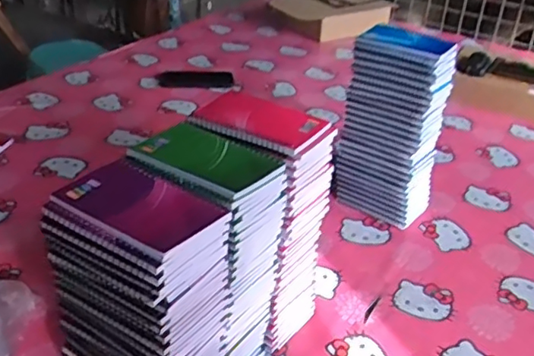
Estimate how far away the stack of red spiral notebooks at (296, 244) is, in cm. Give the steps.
Edges: (225, 92), (304, 324)
True size ≈ 28.7 cm
Apparent size = √((304 − 225)² + (324 − 92)²) = 245 px
Focal length ≈ 600 px
Depth = focal length × true size ÷ apparent size = 600 × 28.7 ÷ 245 = 70.3 cm
